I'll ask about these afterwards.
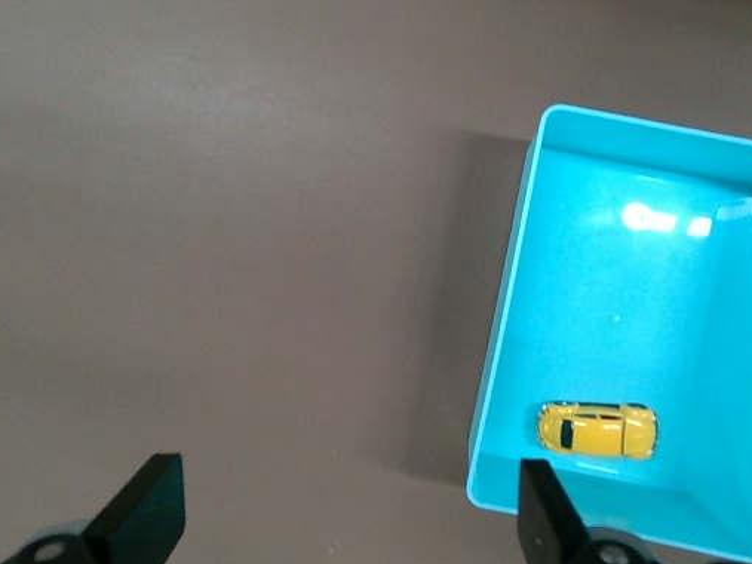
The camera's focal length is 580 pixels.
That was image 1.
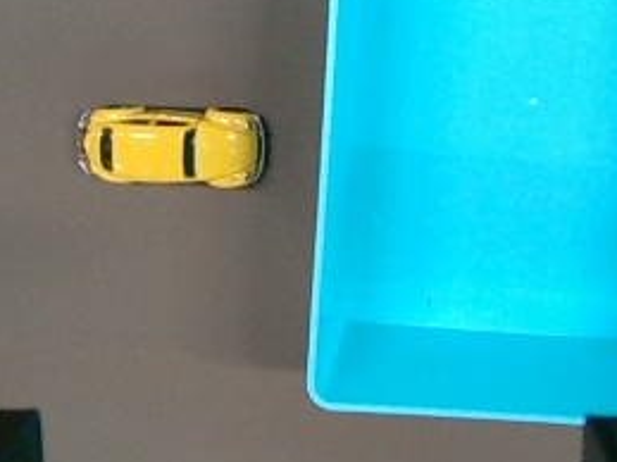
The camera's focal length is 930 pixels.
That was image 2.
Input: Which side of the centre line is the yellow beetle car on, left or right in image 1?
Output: Right.
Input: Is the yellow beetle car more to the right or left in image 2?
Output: Left.
